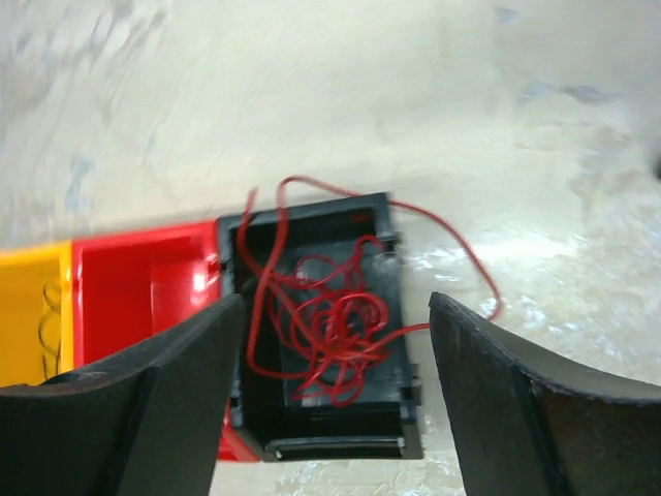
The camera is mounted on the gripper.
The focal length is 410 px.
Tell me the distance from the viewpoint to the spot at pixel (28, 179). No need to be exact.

0.42 m

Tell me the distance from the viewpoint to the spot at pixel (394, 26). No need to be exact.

0.35 m

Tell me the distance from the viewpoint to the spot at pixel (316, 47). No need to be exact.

0.36 m

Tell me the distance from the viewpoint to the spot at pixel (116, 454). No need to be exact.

0.07 m

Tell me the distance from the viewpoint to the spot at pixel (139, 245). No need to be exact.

0.30 m

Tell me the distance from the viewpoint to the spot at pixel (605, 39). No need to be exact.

0.31 m

